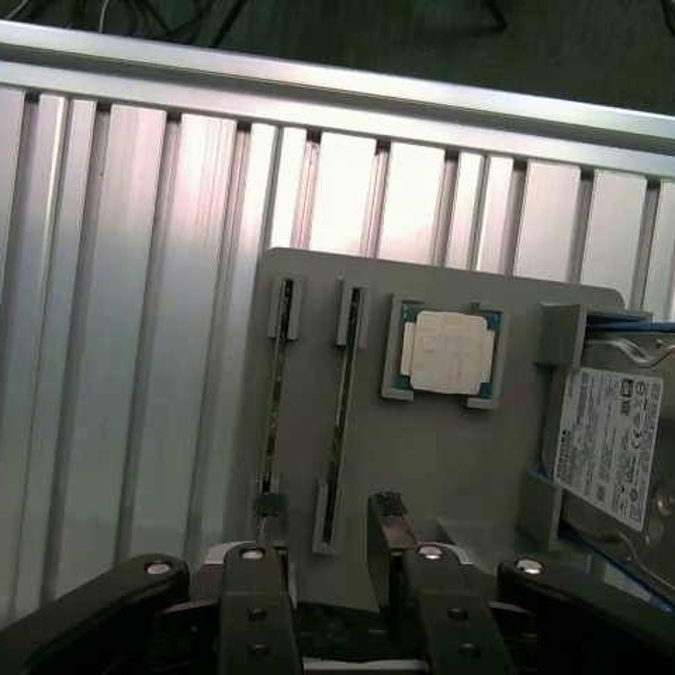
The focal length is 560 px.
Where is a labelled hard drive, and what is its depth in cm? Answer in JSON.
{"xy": [674, 521], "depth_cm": 20.1}
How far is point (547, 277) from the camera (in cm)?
31.6
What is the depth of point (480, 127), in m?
0.32
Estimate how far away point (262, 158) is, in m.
0.32
